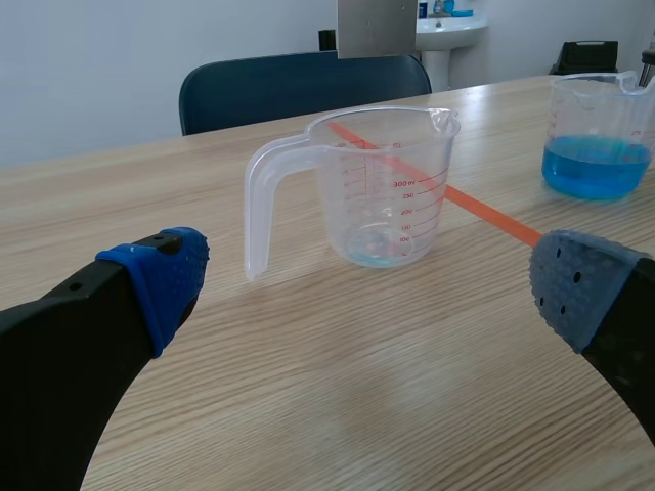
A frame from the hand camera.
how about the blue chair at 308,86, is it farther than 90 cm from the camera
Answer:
No.
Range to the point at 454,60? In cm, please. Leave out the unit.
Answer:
258.6
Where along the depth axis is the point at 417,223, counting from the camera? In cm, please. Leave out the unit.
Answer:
24.8
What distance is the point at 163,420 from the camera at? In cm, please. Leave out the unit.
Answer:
18.1
